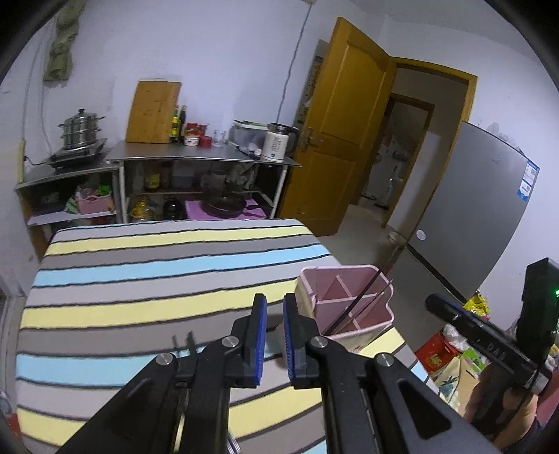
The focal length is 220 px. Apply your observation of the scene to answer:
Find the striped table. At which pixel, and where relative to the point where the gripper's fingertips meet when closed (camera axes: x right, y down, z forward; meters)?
[140, 279], offset (-0.263, 0.034, 0.218)

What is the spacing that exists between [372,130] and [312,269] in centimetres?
189.6

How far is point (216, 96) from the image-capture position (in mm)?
1218

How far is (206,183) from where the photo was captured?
1.460 m

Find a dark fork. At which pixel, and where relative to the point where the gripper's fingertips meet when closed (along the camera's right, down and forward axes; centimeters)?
(193, 343), offset (-12.9, 11.8, 15.7)

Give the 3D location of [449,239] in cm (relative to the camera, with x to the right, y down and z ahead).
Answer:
(85.3, -2.2, 81.4)

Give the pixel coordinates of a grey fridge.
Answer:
[482, 217]

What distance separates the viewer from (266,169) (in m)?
1.656

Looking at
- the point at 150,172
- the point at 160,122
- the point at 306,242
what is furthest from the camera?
the point at 150,172

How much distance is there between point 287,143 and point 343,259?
116.7 cm

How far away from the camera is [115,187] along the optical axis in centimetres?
86.8

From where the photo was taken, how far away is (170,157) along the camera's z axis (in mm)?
948

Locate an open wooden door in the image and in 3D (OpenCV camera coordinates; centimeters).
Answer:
[342, 140], at (53.3, -84.3, 153.9)

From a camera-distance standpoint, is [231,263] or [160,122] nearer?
[231,263]

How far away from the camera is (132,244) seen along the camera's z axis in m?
0.414

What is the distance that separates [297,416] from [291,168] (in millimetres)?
1499

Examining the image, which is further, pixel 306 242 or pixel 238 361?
pixel 306 242

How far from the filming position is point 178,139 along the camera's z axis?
122.9cm

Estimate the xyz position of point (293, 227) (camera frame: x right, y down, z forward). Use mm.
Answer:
(51, -53, 672)

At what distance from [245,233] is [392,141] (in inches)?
147.35

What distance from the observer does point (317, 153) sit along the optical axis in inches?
59.07
